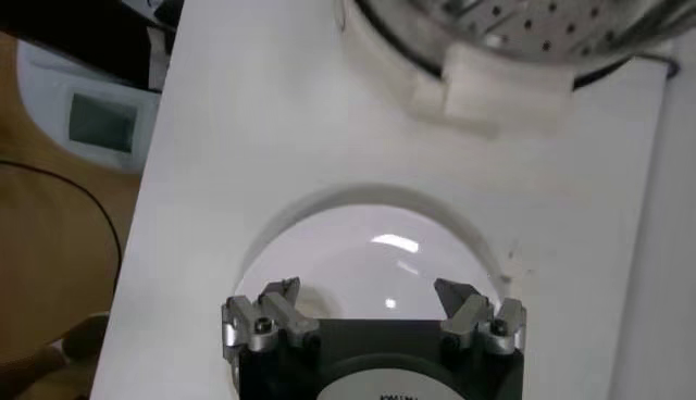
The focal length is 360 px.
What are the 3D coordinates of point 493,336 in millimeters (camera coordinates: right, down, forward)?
(61, 59, 154)

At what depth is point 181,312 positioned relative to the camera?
0.411 m

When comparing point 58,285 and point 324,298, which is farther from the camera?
point 58,285

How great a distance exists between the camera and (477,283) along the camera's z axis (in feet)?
1.334

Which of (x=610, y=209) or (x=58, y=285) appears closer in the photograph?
(x=610, y=209)

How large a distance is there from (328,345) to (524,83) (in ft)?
0.658

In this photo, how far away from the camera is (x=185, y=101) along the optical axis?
42.1 centimetres

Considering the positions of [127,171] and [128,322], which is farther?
[127,171]

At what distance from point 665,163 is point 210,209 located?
0.554 m

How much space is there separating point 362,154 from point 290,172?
8.7cm

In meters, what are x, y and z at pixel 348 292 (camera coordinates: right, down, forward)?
(-0.004, 0.106, 0.413)

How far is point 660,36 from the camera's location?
0.237 metres

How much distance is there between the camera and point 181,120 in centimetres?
42.0

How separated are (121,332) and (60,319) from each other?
40.65 inches

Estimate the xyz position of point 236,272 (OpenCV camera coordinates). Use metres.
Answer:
(-0.135, 0.083, 0.415)

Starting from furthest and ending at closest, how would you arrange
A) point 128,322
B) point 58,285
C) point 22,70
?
point 58,285 > point 22,70 > point 128,322

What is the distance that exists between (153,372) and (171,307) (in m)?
0.077

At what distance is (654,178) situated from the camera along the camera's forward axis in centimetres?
43.3

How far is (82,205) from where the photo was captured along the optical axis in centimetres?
115.5

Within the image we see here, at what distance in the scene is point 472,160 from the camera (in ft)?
1.402

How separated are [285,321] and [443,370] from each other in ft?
0.235

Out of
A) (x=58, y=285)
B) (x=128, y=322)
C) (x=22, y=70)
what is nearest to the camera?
(x=128, y=322)

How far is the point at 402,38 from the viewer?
267 mm
